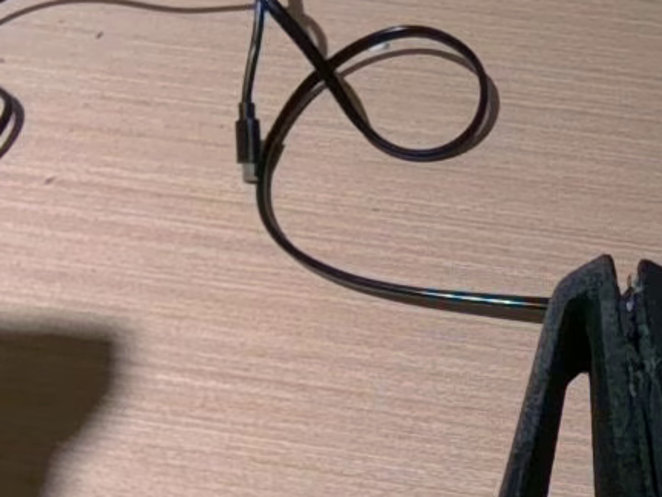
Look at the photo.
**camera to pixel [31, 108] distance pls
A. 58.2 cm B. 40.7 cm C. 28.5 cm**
B.

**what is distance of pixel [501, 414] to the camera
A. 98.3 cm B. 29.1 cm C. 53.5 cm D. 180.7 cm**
B.

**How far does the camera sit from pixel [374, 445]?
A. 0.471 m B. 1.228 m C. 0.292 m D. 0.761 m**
C.

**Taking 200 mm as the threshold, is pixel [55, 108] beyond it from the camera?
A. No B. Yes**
B.

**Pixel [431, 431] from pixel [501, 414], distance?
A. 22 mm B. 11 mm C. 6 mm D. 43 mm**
A.

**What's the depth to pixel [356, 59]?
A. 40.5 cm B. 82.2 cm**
A.

